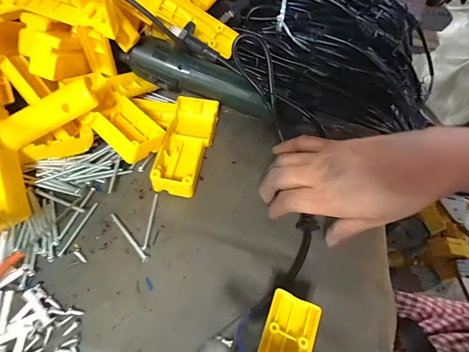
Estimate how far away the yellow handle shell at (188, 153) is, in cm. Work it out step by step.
Endpoints: (202, 98), (168, 193)
Actual span ≈ 10.9 cm
Span in the image = √((202 − 168)² + (193 − 98)²) = 101 px
Focal length ≈ 320 px
Depth = focal length × actual span / span in the image = 320 × 10.9 / 101 = 34.5 cm
